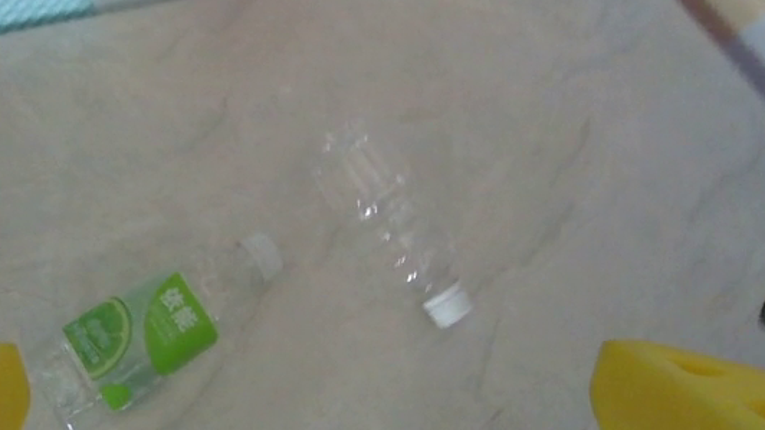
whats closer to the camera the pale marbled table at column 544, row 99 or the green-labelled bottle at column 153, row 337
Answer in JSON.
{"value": "green-labelled bottle"}
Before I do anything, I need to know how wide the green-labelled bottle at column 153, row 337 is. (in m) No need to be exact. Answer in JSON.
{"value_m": 0.05}
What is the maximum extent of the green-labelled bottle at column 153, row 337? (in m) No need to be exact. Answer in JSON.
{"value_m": 0.17}
